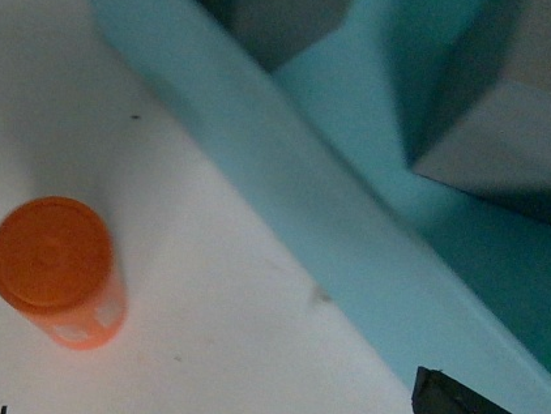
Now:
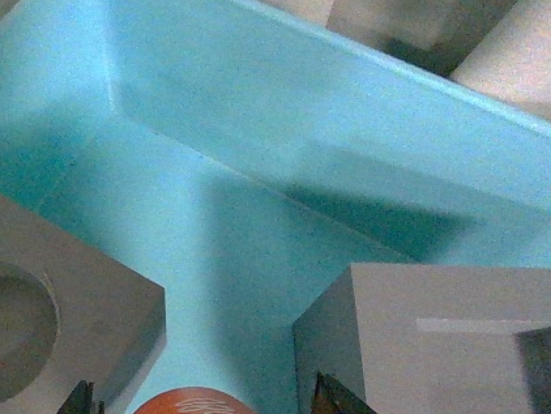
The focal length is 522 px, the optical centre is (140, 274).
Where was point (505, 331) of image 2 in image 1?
out of view
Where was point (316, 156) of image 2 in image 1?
out of view
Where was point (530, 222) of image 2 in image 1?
out of view
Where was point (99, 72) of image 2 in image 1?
out of view
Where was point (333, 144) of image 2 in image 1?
out of view
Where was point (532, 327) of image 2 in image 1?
out of view
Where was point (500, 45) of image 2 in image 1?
out of view
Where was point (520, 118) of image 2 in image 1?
out of view
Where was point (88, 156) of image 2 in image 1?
out of view
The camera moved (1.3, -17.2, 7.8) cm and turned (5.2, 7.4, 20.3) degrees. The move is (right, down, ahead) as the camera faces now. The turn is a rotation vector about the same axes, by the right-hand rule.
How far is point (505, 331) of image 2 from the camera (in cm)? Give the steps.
Match in image 1: out of view, so can't triangulate
Estimated depth: about 17.3 cm
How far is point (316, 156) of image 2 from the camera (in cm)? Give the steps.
Match in image 1: out of view, so can't triangulate
Estimated depth: about 24.0 cm
